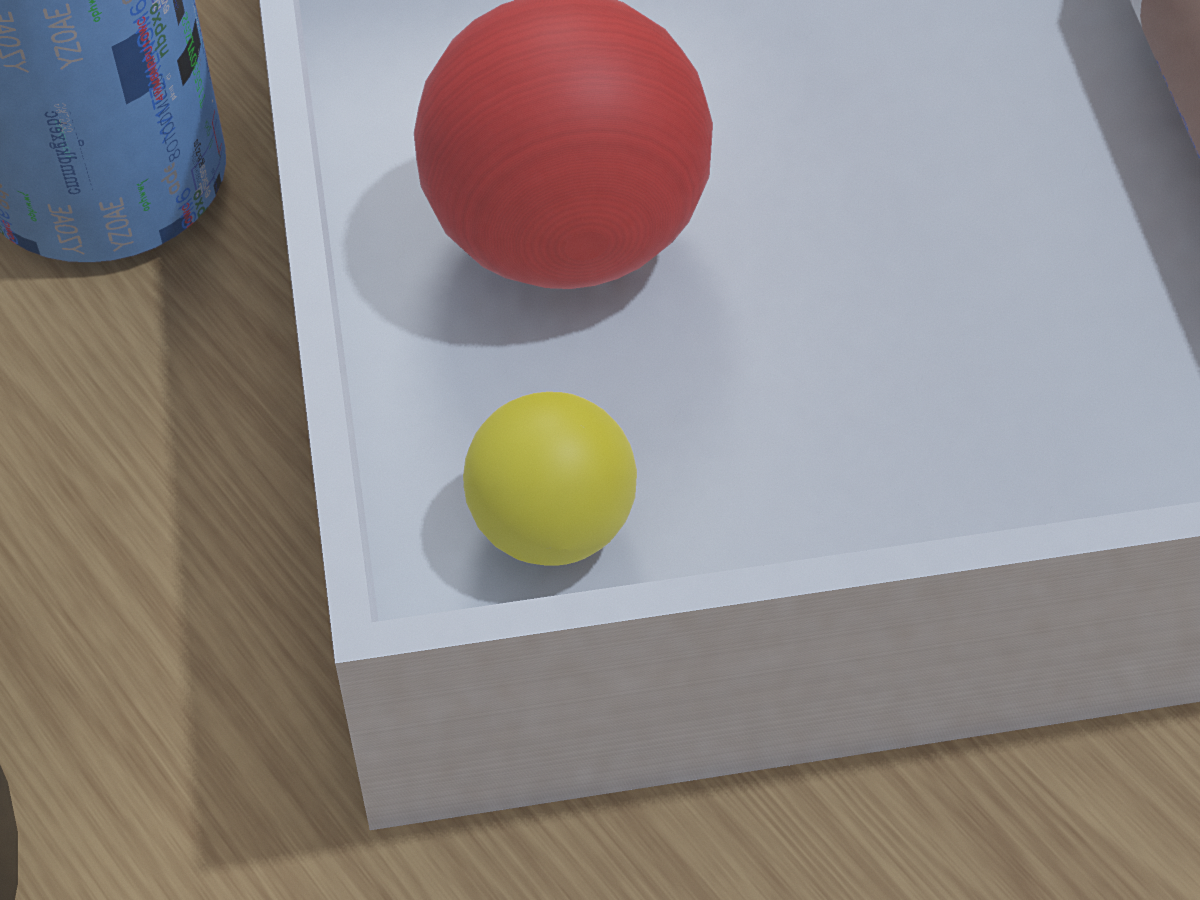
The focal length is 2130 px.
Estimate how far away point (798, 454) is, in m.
0.517
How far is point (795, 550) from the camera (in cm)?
50.1
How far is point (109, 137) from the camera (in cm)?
51.2
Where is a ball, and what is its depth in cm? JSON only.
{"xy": [550, 478], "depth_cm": 46.9}
